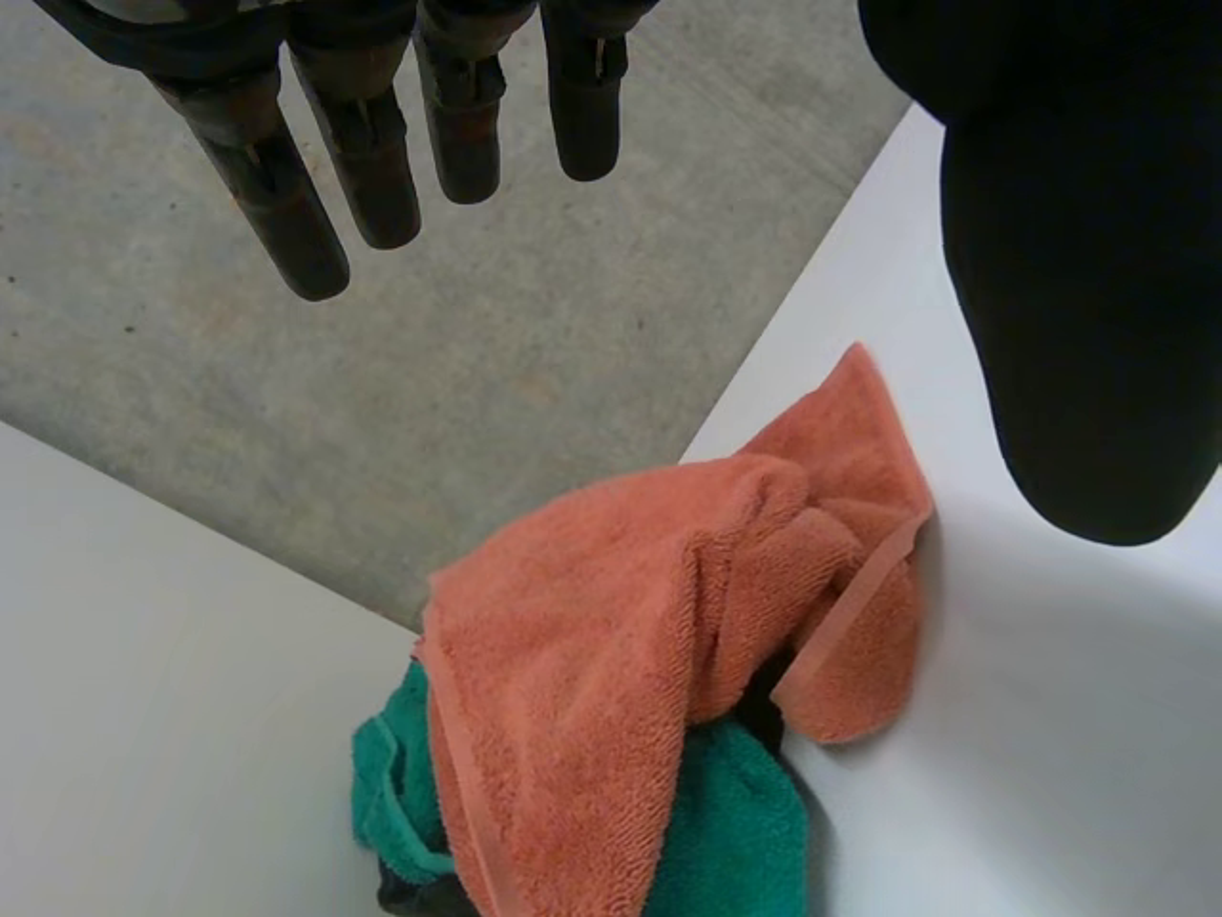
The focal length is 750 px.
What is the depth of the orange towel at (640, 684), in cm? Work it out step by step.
Physical span ≈ 21.2 cm
Endpoints: (440, 787), (911, 546)
Span in the image = √((911 − 440)² + (787 − 546)²) = 529 px
Distance = focal length × physical span ÷ span in the image = 750 × 21.2 ÷ 529 = 30.1 cm
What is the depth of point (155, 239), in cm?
61.3
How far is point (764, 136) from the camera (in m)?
0.66
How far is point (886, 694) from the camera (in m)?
0.28
